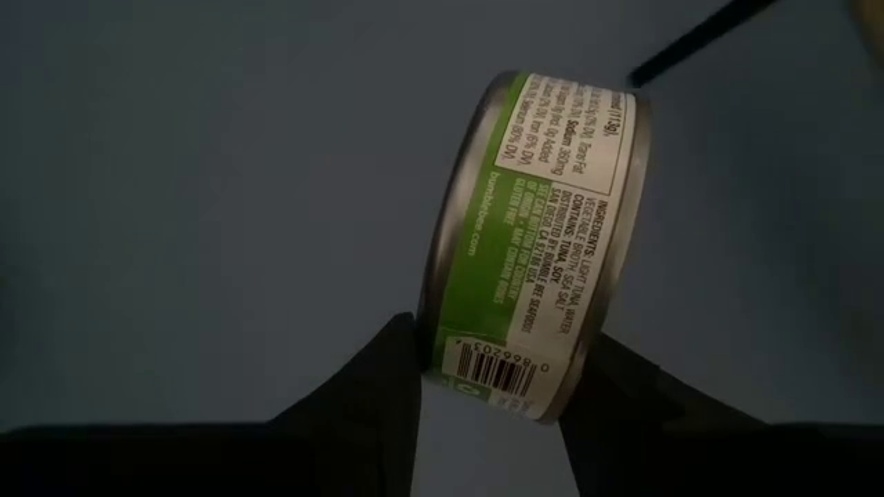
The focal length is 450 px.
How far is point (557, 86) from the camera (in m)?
0.091
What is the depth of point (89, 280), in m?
0.261
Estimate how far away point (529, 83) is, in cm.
9.0
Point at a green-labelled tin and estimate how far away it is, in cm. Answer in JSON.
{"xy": [532, 242], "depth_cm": 8.0}
